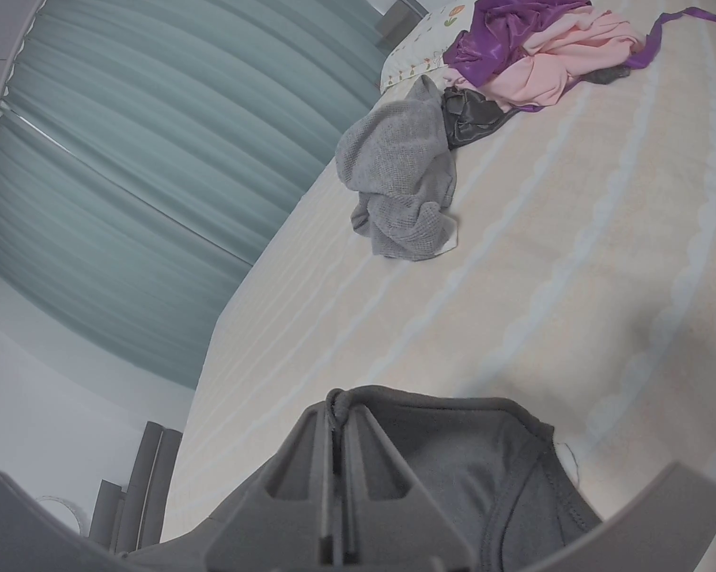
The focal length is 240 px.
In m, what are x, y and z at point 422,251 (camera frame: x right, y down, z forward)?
(0.065, -0.034, 0.242)

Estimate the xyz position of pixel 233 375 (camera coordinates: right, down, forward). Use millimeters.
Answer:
(-330, 244, 585)

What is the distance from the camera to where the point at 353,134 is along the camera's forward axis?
289 mm

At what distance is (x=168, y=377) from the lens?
1870 millimetres

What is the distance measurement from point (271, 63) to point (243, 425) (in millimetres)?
1599

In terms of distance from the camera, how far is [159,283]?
4.581 ft

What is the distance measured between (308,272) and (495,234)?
388mm

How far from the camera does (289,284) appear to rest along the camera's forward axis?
58.2cm

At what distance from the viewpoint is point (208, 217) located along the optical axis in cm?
129.1

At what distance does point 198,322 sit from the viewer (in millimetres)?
1602

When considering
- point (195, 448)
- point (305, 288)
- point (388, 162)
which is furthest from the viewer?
point (195, 448)

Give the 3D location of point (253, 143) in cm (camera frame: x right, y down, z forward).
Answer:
(-56.9, -80.1, 116.3)

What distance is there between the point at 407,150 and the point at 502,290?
0.187 meters

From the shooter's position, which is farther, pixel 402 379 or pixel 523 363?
pixel 402 379

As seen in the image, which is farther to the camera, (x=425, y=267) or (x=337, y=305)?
(x=337, y=305)

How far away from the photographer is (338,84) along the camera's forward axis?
1.132 m

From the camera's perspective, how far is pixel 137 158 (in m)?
0.975

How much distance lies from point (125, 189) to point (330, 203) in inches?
56.85

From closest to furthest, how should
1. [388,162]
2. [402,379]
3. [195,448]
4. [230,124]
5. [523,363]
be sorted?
[523,363] < [402,379] < [388,162] < [195,448] < [230,124]

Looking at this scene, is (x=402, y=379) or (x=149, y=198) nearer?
(x=402, y=379)

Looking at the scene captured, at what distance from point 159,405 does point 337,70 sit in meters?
2.943

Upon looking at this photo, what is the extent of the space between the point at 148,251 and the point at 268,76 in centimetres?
133.0

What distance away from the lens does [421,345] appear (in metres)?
0.211
